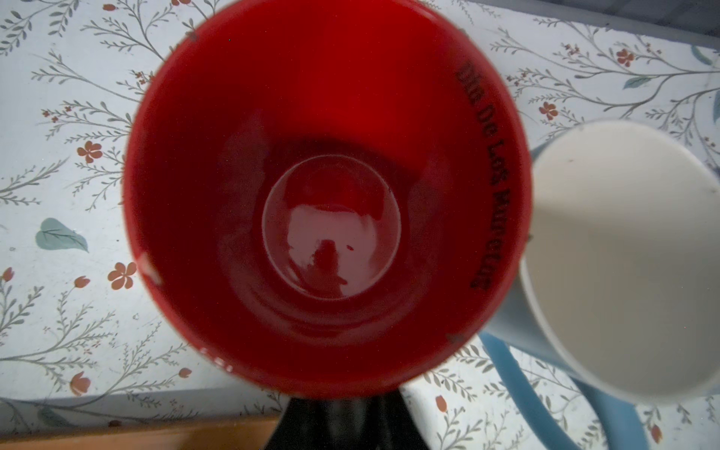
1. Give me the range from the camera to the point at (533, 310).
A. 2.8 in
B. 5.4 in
A
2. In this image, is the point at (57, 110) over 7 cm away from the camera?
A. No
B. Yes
B
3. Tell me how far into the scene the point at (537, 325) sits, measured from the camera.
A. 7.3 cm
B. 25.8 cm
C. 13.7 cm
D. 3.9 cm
A
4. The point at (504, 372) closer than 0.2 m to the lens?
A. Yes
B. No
A
